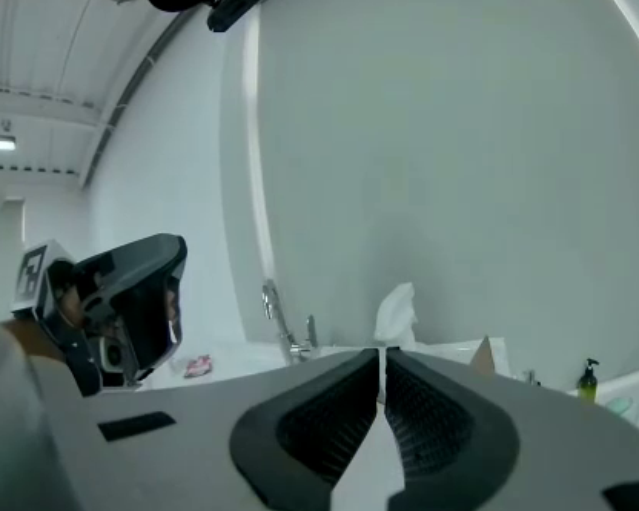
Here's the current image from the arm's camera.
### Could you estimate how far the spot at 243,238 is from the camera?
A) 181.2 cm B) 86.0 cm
B

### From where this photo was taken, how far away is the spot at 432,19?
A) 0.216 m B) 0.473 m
B

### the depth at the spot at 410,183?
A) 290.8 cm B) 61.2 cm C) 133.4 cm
B

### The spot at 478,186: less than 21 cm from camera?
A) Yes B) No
B

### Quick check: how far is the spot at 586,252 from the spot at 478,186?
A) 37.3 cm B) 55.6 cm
A

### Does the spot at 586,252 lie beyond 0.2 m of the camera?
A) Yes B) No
A

